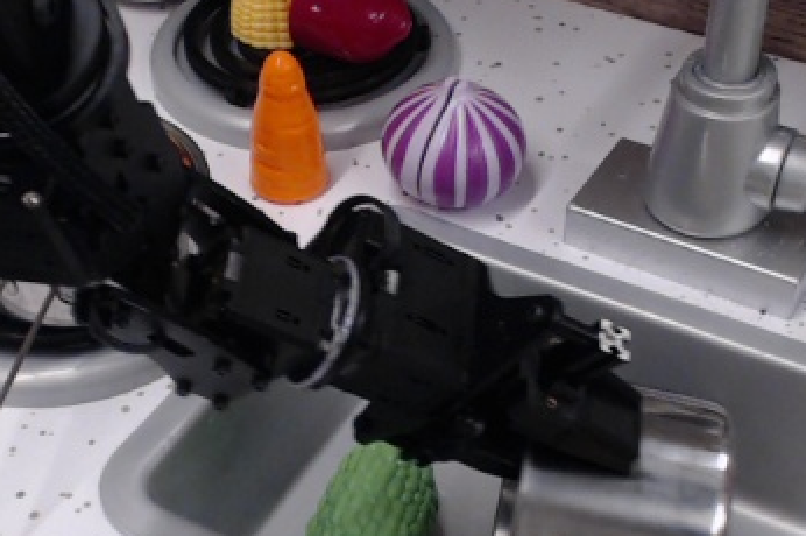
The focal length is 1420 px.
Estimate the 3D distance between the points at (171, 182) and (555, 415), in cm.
13.1
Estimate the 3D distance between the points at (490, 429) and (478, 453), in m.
0.010
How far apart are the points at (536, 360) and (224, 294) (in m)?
0.096
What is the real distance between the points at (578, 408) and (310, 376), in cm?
8.1
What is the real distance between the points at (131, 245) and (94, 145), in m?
0.036
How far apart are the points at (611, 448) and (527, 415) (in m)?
0.033
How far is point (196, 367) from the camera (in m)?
0.395
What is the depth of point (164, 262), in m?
0.367
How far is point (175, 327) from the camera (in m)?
0.373
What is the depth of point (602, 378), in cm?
44.1
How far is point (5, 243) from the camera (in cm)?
31.2
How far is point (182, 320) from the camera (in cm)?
37.1
